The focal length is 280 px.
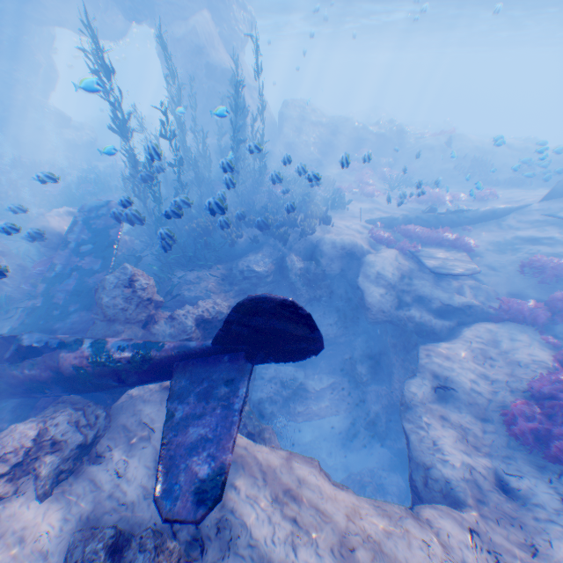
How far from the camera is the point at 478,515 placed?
18.9ft

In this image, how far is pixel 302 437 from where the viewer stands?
17.7 meters

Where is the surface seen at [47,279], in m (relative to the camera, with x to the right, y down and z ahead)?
(-7.65, -0.07, 9.22)

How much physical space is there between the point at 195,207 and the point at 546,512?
53.0ft

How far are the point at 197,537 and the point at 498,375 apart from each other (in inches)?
348

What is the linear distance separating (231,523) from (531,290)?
12.8 meters

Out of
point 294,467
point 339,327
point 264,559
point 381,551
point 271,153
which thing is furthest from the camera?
point 271,153

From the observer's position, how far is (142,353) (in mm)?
5504

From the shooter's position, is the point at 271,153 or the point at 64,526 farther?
the point at 271,153

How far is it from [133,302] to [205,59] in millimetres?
19359

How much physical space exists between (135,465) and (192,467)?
7.03 ft

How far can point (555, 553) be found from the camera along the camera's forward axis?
16.6 ft

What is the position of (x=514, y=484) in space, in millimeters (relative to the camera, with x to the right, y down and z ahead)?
(5179, 4513, 6266)

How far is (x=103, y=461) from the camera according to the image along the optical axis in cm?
541

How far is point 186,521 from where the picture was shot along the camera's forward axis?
3.45 metres

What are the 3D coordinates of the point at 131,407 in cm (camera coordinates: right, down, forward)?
(-325, 274, 611)

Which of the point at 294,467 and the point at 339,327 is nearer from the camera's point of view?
the point at 294,467

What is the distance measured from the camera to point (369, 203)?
19.3 meters

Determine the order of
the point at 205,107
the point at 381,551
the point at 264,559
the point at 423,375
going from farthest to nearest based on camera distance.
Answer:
the point at 205,107 → the point at 423,375 → the point at 381,551 → the point at 264,559

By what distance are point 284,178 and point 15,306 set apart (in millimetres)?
14827

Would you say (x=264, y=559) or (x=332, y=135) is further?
(x=332, y=135)

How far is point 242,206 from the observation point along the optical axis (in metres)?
15.1

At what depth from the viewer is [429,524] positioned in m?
5.07
